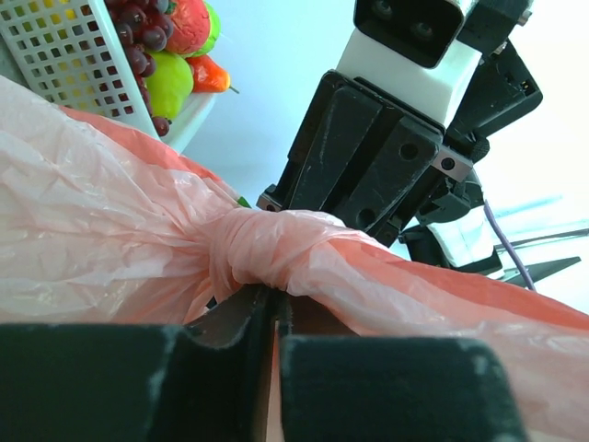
Q: Guess how far point (x=524, y=91) is from the lens. [millimetres] Roughly is fine. Digits only.
A: 202
Q: Calculate the distance from point (x=275, y=161) to point (x=524, y=91). [millimetres] Roughly is fine. Digits only.
A: 543
Q: is the camera less than 120 mm away from point (x=132, y=60)
A: No
Q: what's the real distance point (x=567, y=199) to point (x=132, y=60)
[millimetres] Roughly is fine. Digits only.
A: 979
Q: how far is point (x=28, y=45) from point (x=451, y=226) in real life
[millimetres] Roughly is fine. Digits only.
A: 410
